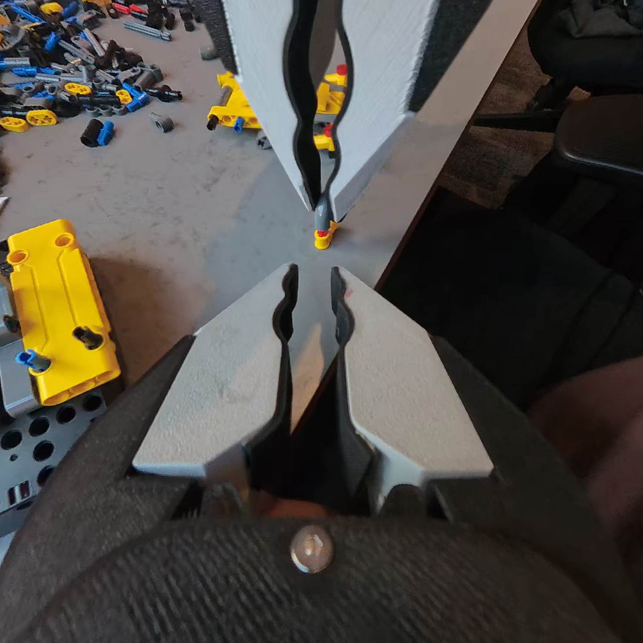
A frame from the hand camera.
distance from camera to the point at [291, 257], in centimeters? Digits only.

17.6

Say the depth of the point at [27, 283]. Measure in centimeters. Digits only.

12.6

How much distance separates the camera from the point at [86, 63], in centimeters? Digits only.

23.0

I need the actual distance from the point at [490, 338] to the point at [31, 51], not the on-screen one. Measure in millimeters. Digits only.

377

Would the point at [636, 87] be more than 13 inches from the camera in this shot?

yes

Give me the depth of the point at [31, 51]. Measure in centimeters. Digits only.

22.7

